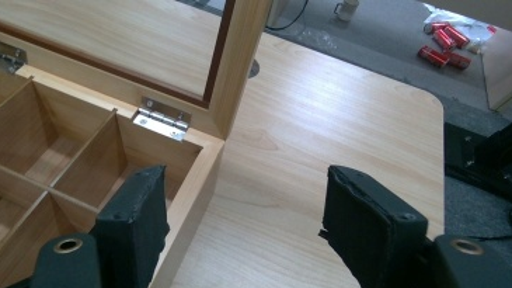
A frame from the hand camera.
Quick check: width of the silver hinge located at 159,117 (cm)?
Answer:
Approximately 2.1 centimeters.
Okay, and how long is the silver hinge located at 159,117 (cm)?
Answer:
Roughly 3.7 centimeters.
